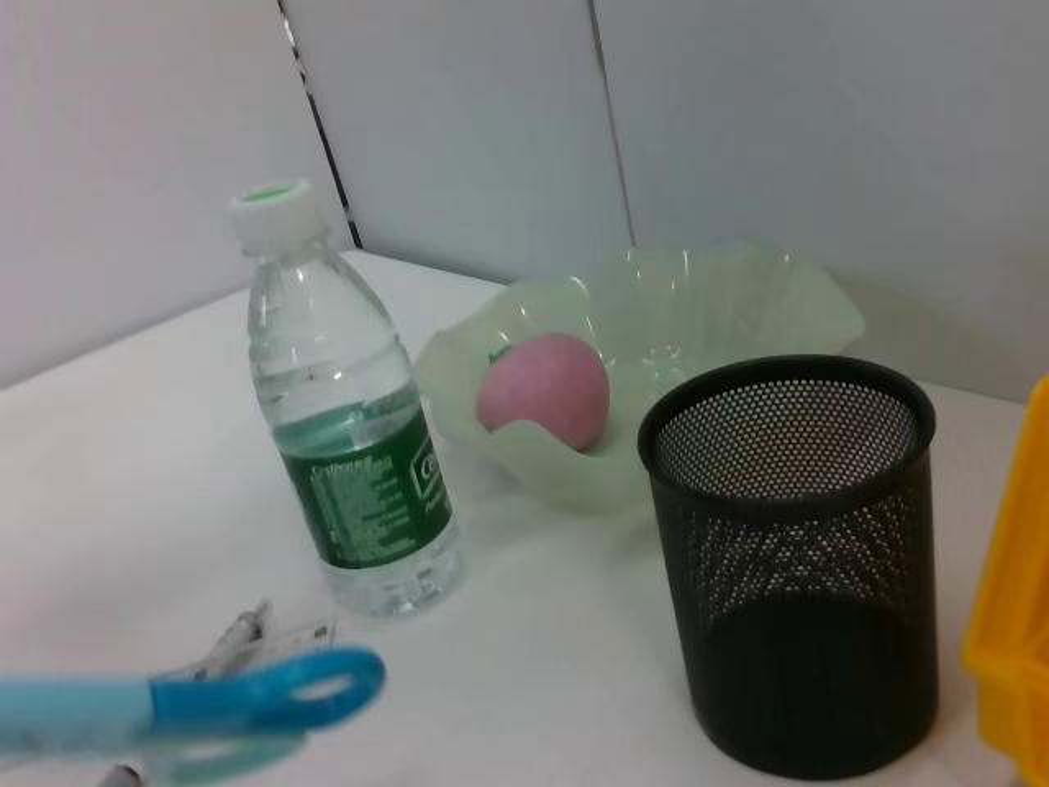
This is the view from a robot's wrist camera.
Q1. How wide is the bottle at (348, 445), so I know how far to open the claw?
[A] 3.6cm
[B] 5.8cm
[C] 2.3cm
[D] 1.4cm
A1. [B]

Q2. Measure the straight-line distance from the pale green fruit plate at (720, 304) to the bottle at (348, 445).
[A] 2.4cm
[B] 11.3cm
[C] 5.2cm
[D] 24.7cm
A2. [D]

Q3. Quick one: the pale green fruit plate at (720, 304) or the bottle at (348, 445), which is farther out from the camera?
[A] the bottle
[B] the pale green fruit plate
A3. [B]

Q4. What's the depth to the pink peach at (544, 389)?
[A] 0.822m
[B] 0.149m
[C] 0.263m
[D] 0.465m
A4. [D]

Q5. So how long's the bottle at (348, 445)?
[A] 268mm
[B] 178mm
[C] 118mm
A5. [B]

